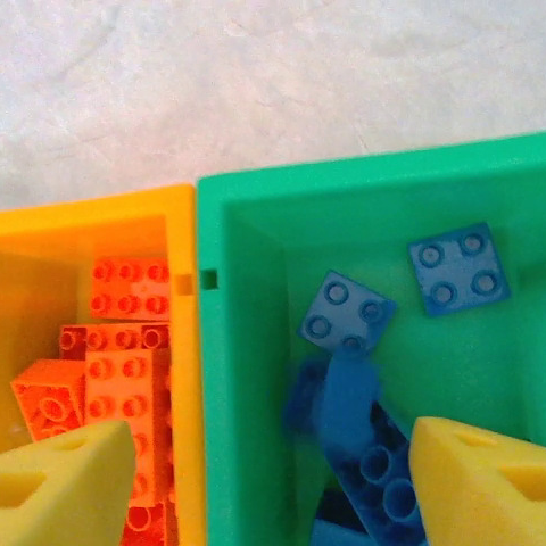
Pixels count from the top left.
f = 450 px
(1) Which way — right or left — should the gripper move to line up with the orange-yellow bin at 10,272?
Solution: left
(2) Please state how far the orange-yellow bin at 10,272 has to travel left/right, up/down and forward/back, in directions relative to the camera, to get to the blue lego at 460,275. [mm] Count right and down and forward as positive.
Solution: (194, 1, -33)
